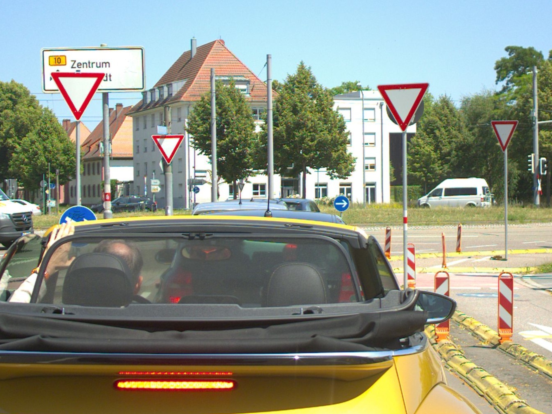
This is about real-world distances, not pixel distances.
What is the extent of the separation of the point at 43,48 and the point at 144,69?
1.83 metres

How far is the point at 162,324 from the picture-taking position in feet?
12.9

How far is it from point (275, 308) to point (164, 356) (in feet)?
3.26

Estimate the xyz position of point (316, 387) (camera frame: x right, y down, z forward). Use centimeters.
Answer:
(10, 44, 345)

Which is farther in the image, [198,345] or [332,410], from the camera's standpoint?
[198,345]

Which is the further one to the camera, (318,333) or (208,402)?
(318,333)

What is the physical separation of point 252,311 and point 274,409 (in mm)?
1173

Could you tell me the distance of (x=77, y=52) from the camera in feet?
83.4

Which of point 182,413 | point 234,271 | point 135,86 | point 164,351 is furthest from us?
point 135,86

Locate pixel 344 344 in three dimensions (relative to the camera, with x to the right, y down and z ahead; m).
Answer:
(0.18, 0.36, 3.73)

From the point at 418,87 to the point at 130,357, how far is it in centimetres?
1809

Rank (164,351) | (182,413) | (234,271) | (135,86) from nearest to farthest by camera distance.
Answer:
1. (182,413)
2. (164,351)
3. (234,271)
4. (135,86)

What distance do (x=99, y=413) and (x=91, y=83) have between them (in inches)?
717

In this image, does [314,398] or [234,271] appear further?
[234,271]

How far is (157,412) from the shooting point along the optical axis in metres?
3.45

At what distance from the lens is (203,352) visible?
3609 mm

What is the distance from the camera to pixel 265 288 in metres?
4.65

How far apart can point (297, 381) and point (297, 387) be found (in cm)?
3

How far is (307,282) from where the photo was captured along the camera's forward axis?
4.63 meters

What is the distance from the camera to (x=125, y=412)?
3449mm

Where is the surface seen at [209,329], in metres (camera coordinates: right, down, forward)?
(-0.18, 0.33, 3.83)

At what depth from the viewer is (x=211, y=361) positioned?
142 inches

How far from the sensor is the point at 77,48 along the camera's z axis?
83.5ft
